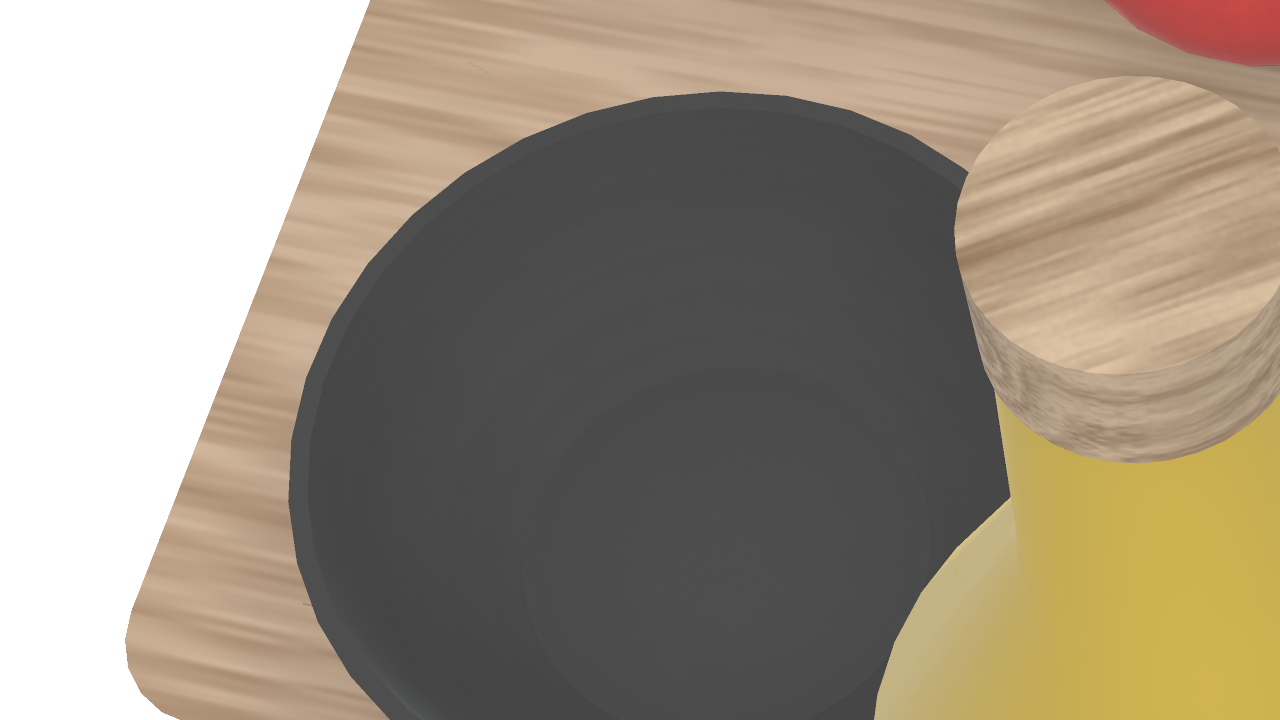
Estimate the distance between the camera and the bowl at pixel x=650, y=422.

74.4 centimeters

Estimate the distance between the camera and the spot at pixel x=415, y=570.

72.3 centimeters

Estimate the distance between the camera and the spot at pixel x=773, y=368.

74.4 centimeters

